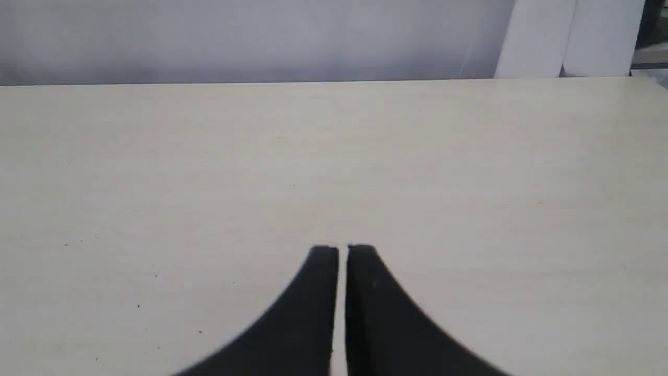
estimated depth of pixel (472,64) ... 72.0 centimetres.
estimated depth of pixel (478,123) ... 57.7 centimetres.
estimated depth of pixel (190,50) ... 67.4 centimetres.
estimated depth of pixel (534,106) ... 62.0 centimetres.
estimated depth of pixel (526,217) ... 42.3 centimetres.
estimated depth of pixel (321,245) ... 38.8 centimetres.
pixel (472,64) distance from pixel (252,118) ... 35.7 centimetres.
